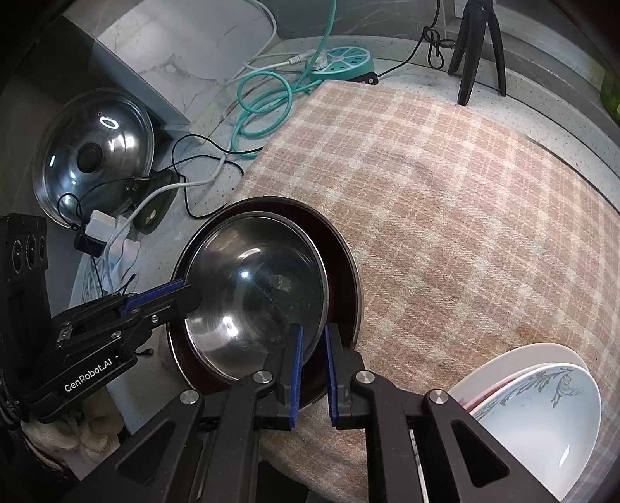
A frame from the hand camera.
### What's the extra depth of pixel column 396, row 116 beyond pixel column 301, row 334?
(a) 5 cm (b) 1 cm (c) 10 cm (d) 2 cm
(c) 10 cm

### Estimate depth: pixel column 443, row 202.
(a) 26 cm (b) 39 cm (c) 12 cm (d) 18 cm
(d) 18 cm

### How far is pixel column 501, row 305 from me, looking through this camera?
(a) 53 cm (b) 27 cm (c) 14 cm (d) 103 cm
(c) 14 cm

### From the camera's point of view, is pixel column 324, row 137 or pixel column 339, row 305 farther away?
(a) pixel column 339, row 305 (b) pixel column 324, row 137
(b) pixel column 324, row 137

### Tell me the distance from the camera to pixel column 453, row 413.
(a) 6 cm (b) 3 cm
(a) 6 cm

